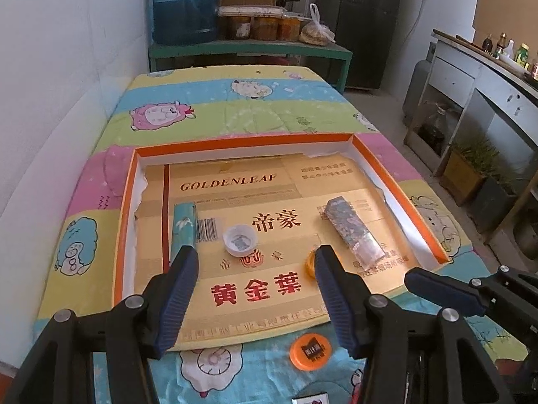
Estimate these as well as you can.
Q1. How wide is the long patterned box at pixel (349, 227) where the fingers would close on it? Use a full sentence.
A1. The long patterned box at pixel (349, 227) is roughly 1.0 inches across.

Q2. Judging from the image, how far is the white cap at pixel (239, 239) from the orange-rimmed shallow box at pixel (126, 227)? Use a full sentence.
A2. The actual distance between the white cap at pixel (239, 239) and the orange-rimmed shallow box at pixel (126, 227) is close to 4.3 inches.

